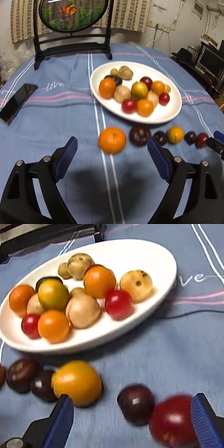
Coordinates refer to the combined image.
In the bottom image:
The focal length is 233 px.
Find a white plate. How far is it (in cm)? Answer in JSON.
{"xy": [160, 274], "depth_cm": 29.4}
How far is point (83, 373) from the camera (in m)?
0.182
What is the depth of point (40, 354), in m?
0.252
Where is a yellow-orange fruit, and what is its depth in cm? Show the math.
Position in the image: (77, 383)
Edge pixels: (61, 366), (93, 403)
Size in the image = √((93 - 61)² + (403 - 366)²) = 49 px
Actual size ≈ 4.0 cm
Distance from the camera = focal length · actual size / size in the image = 233 · 4.0 / 49 = 19.0 cm
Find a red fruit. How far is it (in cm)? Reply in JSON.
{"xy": [173, 422], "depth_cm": 13.6}
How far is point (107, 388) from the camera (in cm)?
20.2
